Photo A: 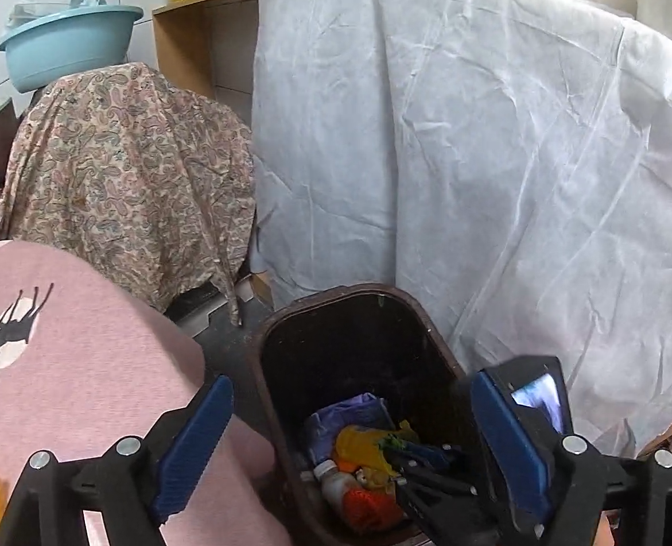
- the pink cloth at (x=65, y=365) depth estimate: 17.7 cm.
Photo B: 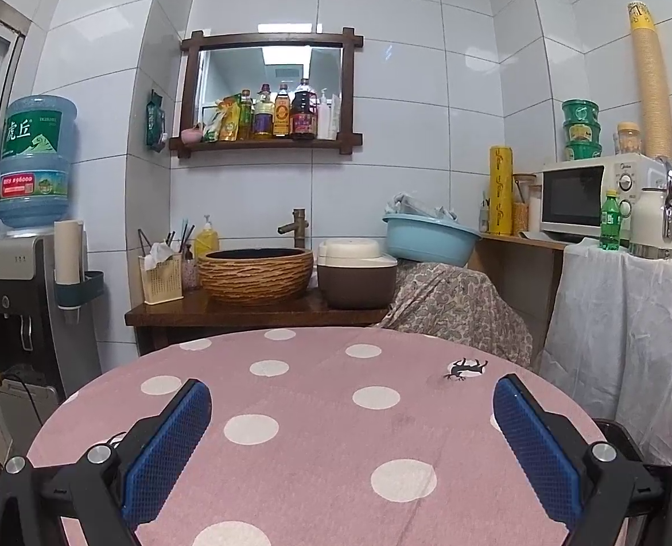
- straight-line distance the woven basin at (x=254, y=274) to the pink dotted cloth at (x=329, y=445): 66.5 cm.
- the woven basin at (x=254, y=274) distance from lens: 97.4 cm.
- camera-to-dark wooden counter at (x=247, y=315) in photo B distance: 94.7 cm.
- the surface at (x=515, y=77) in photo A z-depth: 24.5 cm.
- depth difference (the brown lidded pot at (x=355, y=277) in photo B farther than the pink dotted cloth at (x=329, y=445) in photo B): 57.1 cm.
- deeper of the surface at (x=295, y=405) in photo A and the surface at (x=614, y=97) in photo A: The surface at (x=295, y=405) in photo A.
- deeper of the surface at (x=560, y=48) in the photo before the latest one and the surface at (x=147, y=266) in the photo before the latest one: The surface at (x=147, y=266) in the photo before the latest one.
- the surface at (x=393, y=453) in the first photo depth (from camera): 26.6 cm.
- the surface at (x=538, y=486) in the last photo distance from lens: 7.0 cm.
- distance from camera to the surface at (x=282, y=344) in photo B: 70.6 cm.
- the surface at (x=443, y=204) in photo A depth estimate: 34.5 cm.
